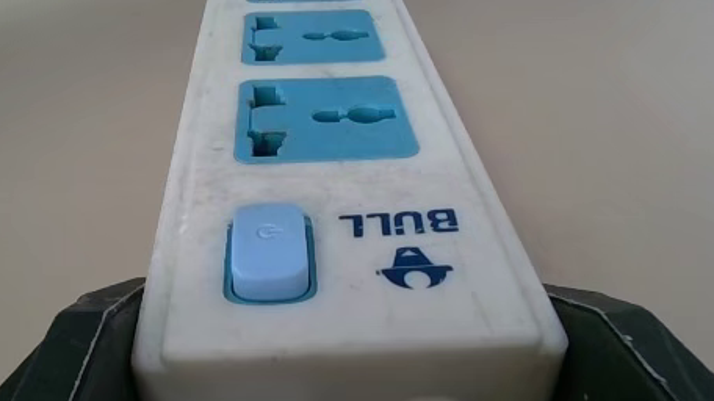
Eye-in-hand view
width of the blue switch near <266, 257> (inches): 0.5
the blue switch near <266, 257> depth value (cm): 8.3
